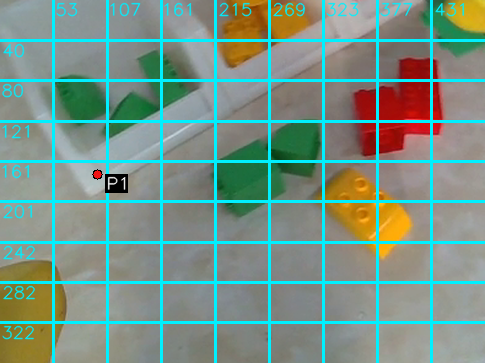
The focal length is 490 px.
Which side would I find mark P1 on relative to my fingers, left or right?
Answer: In this image, mark P1 sits on the gripper's left.
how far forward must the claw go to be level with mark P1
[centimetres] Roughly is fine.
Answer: For the fingertips to be even with mark P1, the arm must advance 21 cm.
